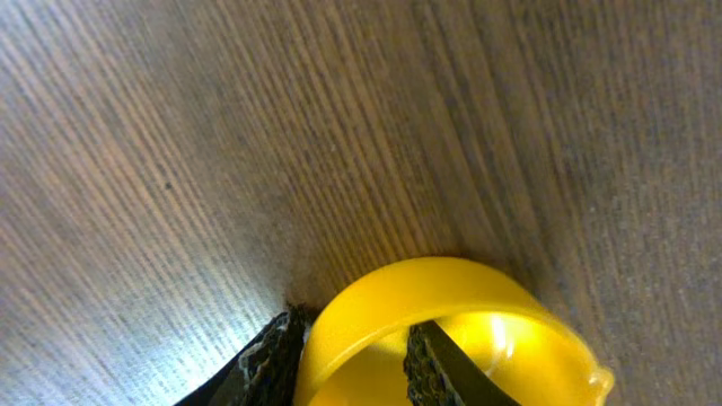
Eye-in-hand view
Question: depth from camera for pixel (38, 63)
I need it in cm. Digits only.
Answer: 7.4

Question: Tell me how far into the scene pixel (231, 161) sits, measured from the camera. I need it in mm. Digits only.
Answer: 84

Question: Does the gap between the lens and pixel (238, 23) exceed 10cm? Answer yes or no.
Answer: No.

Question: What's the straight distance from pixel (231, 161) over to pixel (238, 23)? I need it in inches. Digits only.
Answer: 1.2

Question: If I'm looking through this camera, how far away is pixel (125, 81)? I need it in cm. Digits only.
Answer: 7.7

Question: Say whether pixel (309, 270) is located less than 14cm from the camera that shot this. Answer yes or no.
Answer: Yes.

